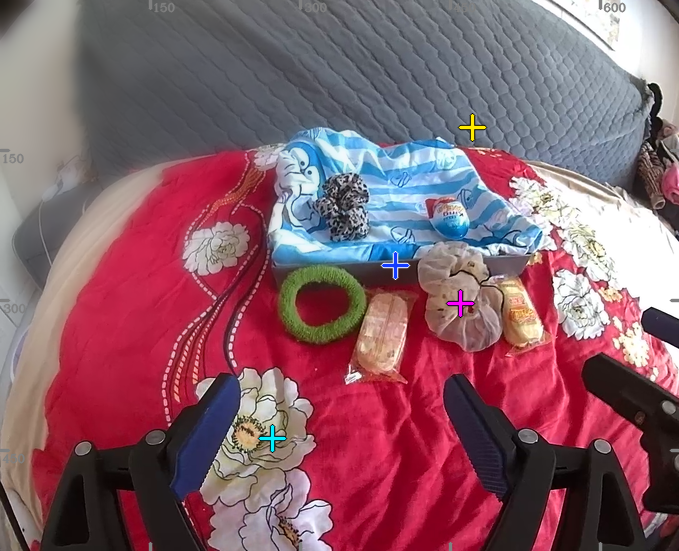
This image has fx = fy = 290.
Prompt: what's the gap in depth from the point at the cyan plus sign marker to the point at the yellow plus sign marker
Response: Approximately 44.3 centimeters.

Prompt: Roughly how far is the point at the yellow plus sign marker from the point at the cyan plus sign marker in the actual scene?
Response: Approximately 81.0 centimeters.

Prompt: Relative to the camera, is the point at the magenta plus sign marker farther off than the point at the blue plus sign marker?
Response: Nope.

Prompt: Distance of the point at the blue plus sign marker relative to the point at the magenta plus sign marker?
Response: Approximately 7.8 centimeters.

